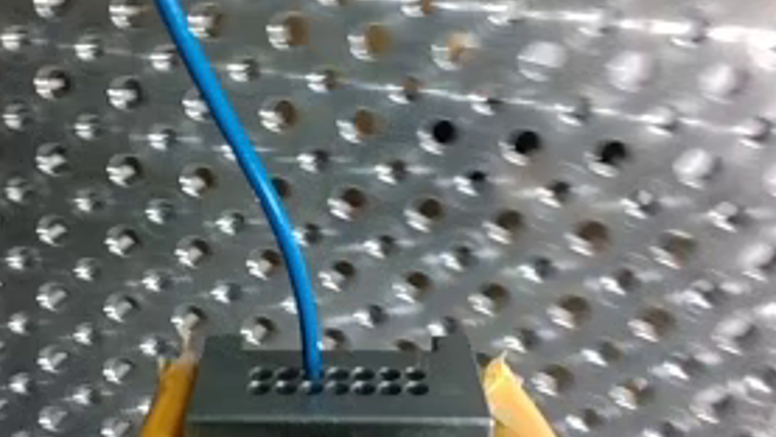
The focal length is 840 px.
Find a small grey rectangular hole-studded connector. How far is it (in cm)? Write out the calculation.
Location: (390, 418)
Edge pixels: (191, 406), (486, 406)
Size in the image = 486 - 191 = 295 px
Real size: about 4.0 cm
Depth = focal length * real size / size in the image = 840 * 4.0 / 295 = 11.4 cm
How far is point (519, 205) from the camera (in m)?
0.21
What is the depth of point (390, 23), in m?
0.20
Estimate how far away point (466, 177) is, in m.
0.21
